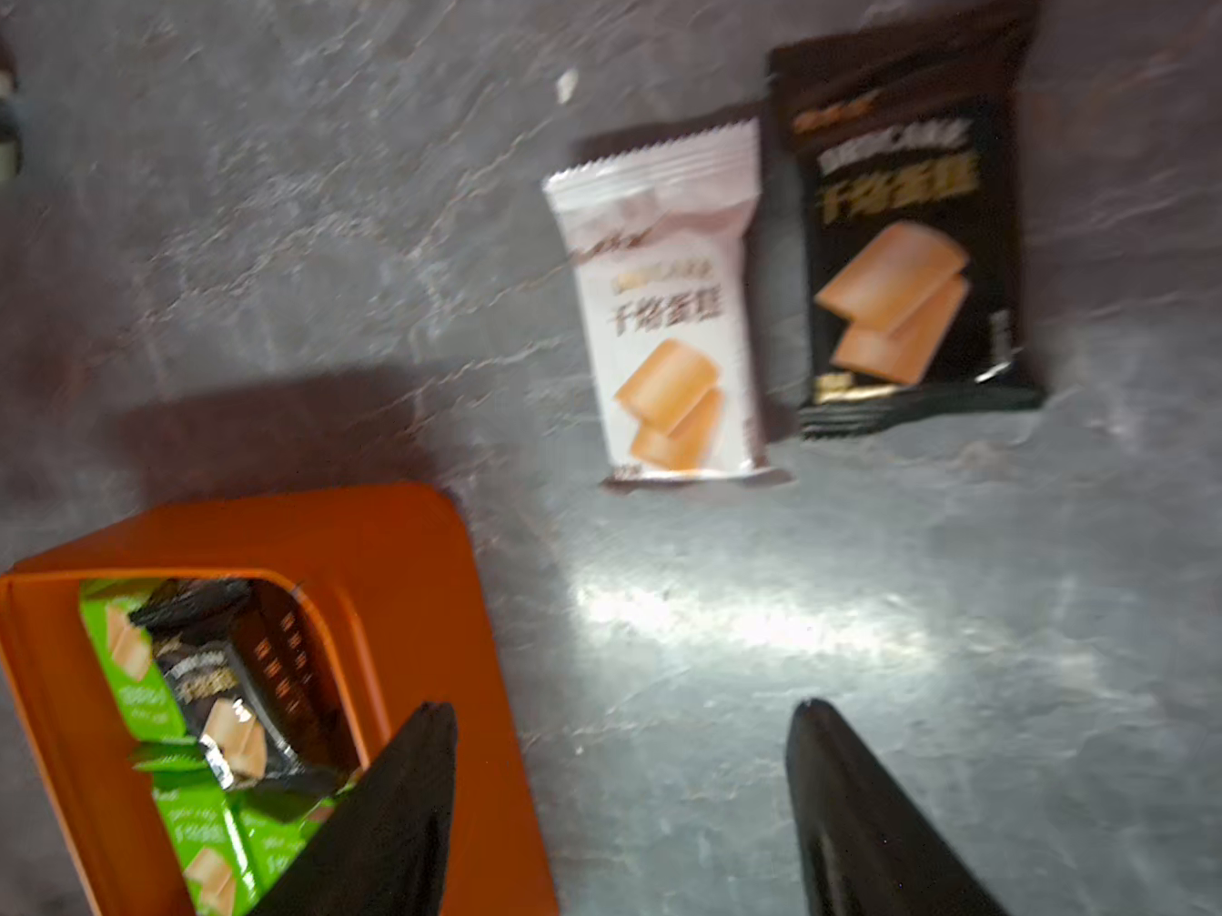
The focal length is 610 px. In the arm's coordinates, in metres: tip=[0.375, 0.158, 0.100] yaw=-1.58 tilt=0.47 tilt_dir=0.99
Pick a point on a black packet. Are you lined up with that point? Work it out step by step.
Black packet: at (905, 238)
Where the gripper would land: (741, 519)
Gap right in the image ~ 0.035 m
Gap up in the image ~ 0.073 m
Image right, in the arm's axes = (cos(yaw), sin(yaw)) = (cos(-1.58), sin(-1.58)) = (-0.009, -1.000)
Image up, in the arm's axes = (-sin(yaw), cos(yaw)) = (1.000, -0.009)
Move = gap right * image right + gap up * image up = 0.035 * (-0.009, -1.000) + 0.073 * (1.000, -0.009) = (0.073, -0.036) m
Target = tip + move = (0.375, 0.158) + (0.073, -0.036) = (0.448, 0.122) m
Distance to move = sqrt(0.073**2 + (-0.036)**2) = 0.081 m
Lined up (within 0.02 m)? 0.081 >= 0.02, so no
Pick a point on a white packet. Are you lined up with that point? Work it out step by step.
White packet: at (665, 313)
Where the gripper would land: (741, 519)
Gap right in the image ~ -0.020 m
Gap up in the image ~ 0.056 m
Image right, in the arm's axes = (cos(yaw), sin(yaw)) = (cos(-1.58), sin(-1.58)) = (-0.009, -1.000)
Image up, in the arm's axes = (-sin(yaw), cos(yaw)) = (1.000, -0.009)
Move = gap right * image right + gap up * image up = -0.020 * (-0.009, -1.000) + 0.056 * (1.000, -0.009) = (0.056, 0.019) m
Target = tip + move = (0.375, 0.158) + (0.056, 0.019) = (0.431, 0.177) m
Distance to move = sqrt(0.056**2 + 0.019**2) = 0.059 m
Lined up (within 0.02 m)? 0.059 >= 0.02, so no
